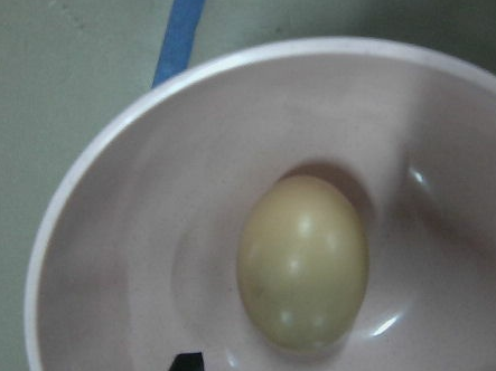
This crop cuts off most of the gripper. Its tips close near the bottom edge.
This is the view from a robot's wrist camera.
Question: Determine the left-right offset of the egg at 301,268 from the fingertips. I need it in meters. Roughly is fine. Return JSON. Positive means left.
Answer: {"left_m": 0.02}

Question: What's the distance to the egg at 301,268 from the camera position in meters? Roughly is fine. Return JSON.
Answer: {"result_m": 0.16}

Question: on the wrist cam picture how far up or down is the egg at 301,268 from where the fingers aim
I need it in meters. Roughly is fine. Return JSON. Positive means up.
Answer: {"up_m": 0.03}

